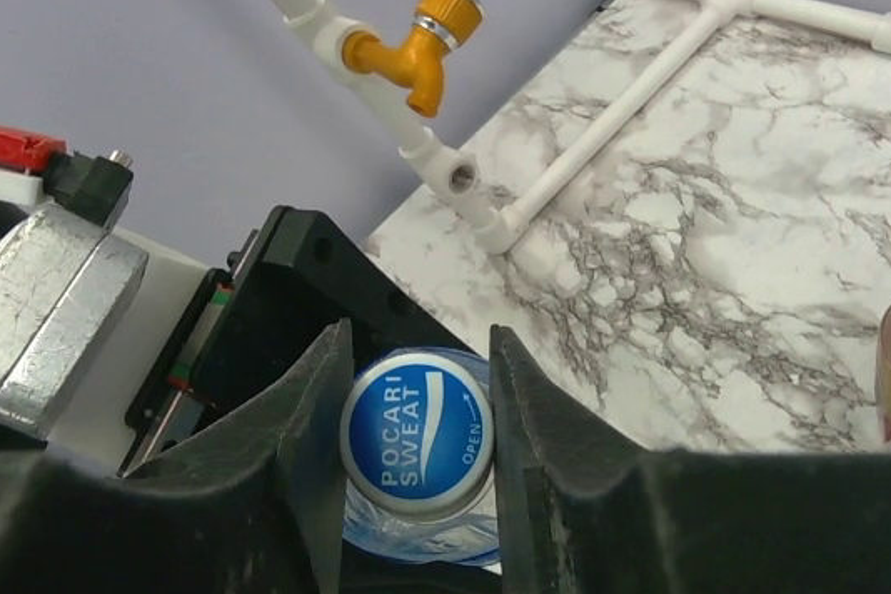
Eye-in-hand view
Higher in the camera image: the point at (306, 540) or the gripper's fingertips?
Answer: The gripper's fingertips
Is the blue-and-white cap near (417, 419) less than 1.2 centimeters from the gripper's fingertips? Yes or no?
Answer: No
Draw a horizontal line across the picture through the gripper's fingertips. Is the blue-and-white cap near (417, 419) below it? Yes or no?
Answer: Yes
